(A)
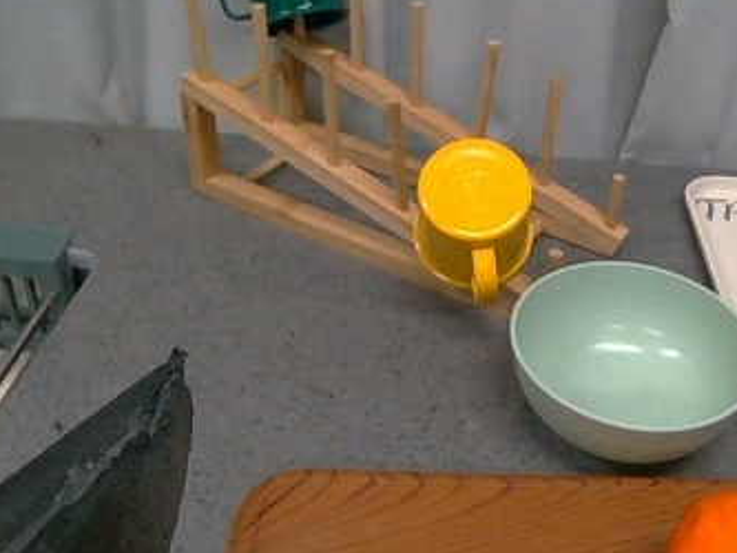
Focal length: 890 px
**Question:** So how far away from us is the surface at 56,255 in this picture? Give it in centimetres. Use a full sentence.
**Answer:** The surface at 56,255 has a depth from the camera of 64 cm.

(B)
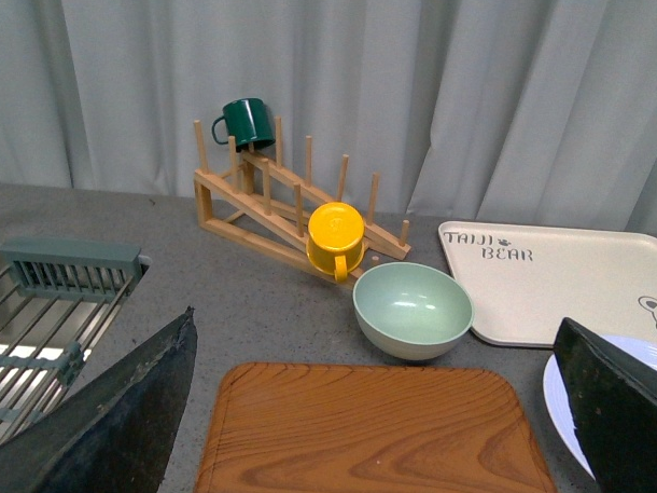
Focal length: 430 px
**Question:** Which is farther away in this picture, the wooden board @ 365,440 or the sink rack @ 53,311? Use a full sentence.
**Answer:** Given the wooden board @ 365,440 and the sink rack @ 53,311, the farther one from the lens is the sink rack.

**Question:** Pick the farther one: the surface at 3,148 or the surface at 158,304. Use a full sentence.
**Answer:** Looking at the surface at 3,148 and the surface at 158,304, the one further back is the surface at 3,148.

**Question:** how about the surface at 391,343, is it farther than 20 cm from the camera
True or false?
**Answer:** True.

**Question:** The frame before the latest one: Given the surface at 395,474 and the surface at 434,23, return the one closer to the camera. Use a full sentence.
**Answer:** From the camera's viewpoint, the closer of the surface at 395,474 and the surface at 434,23 is the surface at 395,474.

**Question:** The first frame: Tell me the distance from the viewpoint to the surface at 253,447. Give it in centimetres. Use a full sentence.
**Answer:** In camera coordinates, the surface at 253,447 has a depth of 50 cm.

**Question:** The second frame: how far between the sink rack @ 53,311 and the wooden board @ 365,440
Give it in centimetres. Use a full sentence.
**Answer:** In the real scene, the sink rack @ 53,311 and the wooden board @ 365,440 are separated by 49 cm, point to point.

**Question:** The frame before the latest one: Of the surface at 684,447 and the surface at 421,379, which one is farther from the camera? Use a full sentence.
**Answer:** Looking at the surface at 421,379 and the surface at 684,447, the one further back is the surface at 421,379.

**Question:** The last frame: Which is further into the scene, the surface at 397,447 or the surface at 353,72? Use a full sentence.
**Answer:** Checking the surface at 397,447 against the surface at 353,72, the farther from the camera turns out to be the surface at 353,72.

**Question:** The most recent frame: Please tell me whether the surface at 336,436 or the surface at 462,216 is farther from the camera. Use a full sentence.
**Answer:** Of the two, the surface at 336,436 and the surface at 462,216, the farther is the surface at 462,216.

